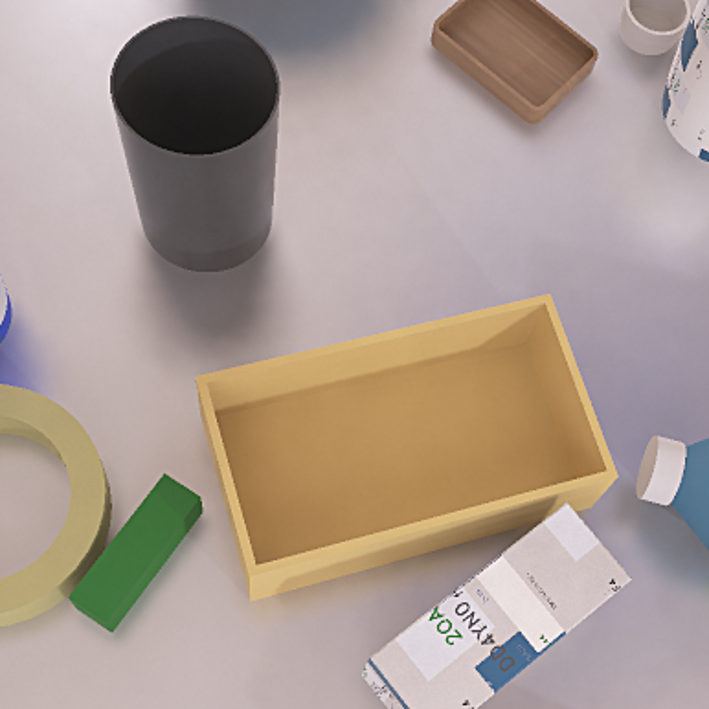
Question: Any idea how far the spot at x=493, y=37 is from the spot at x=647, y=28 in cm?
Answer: 9

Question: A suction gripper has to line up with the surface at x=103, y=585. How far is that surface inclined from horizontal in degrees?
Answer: 0

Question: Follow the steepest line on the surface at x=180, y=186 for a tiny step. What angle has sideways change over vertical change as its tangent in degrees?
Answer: 1

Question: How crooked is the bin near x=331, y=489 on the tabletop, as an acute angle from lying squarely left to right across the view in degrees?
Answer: 16

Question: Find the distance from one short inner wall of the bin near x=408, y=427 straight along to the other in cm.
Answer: 16

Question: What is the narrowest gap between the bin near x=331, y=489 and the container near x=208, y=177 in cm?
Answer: 7

